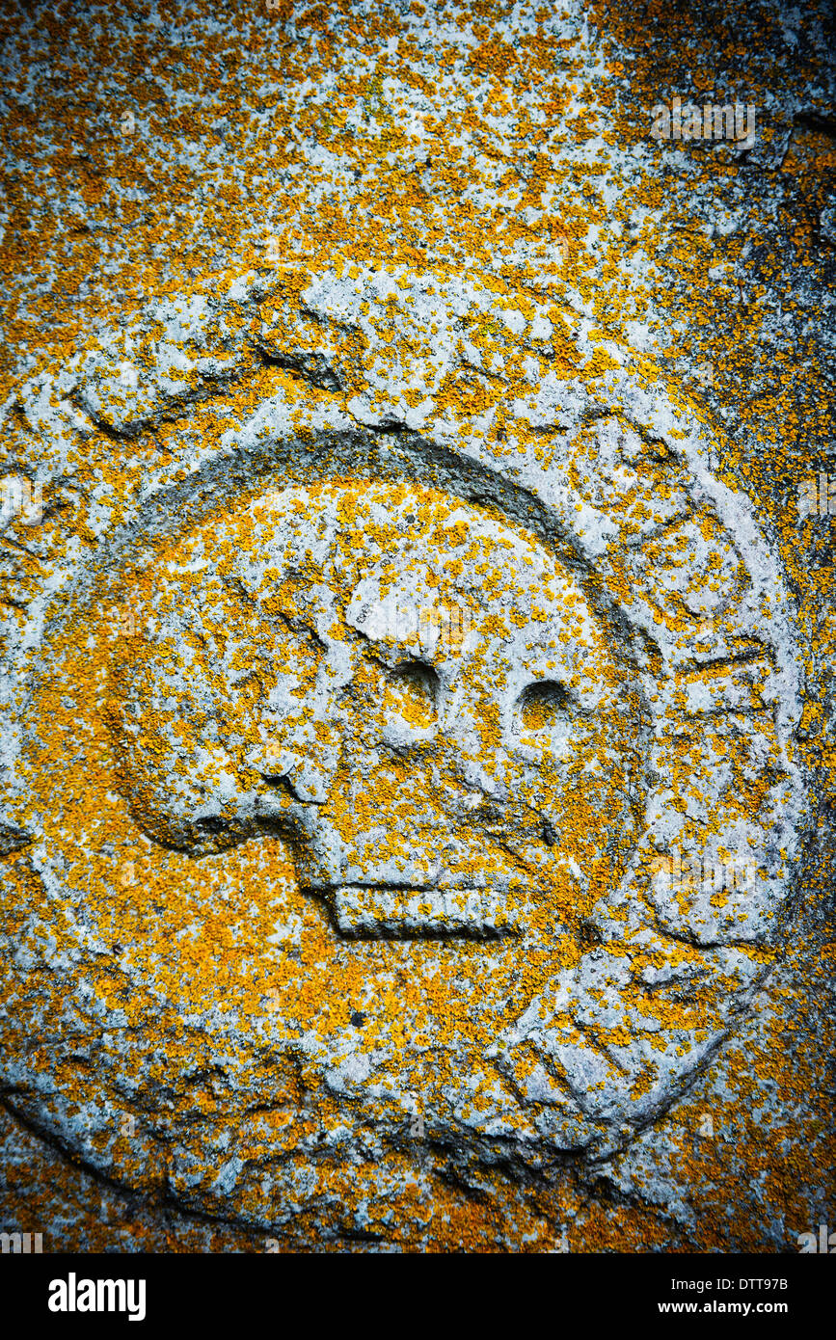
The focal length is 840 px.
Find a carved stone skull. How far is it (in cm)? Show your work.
Position in the image: (385, 711)
Endpoints: (140, 603), (638, 820)
Size in the image = √((638 − 140)² + (820 − 603)²) = 543 px
Physical size ≈ 18.5 cm
Depth = focal length × physical size / size in the image = 840 × 18.5 / 543 = 28.6 cm
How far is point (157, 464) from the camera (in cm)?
28.6
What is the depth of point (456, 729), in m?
0.283
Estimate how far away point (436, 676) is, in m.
0.285
